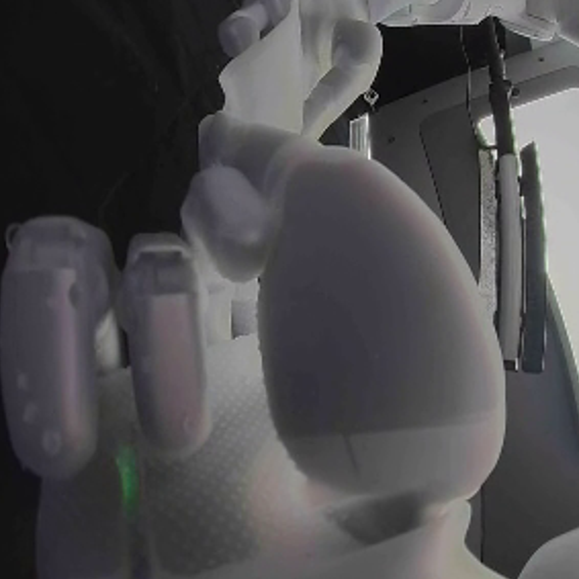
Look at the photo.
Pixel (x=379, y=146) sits 104.5 inches from the camera.
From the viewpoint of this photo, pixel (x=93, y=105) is 18.5 inches away.
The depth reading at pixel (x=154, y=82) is 24.6 inches.
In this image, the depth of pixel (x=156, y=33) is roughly 23.9 inches.
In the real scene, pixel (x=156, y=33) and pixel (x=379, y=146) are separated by 100.0 inches, point to point.
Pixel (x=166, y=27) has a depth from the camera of 25.0 inches.
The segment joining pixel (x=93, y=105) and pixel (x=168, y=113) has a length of 9.9 inches.
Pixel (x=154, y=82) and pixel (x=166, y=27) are 7.4 inches apart.
